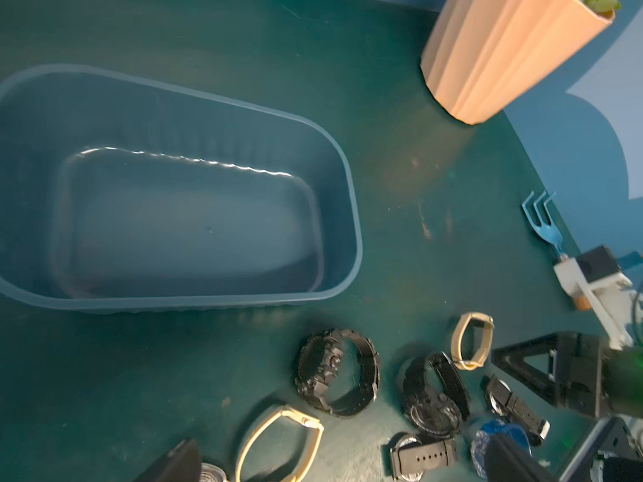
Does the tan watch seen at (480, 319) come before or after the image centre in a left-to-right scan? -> after
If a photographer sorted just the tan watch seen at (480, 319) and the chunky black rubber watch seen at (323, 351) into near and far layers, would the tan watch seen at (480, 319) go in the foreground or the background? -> the background
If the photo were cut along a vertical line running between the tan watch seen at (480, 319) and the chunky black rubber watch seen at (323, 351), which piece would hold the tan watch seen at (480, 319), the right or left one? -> right
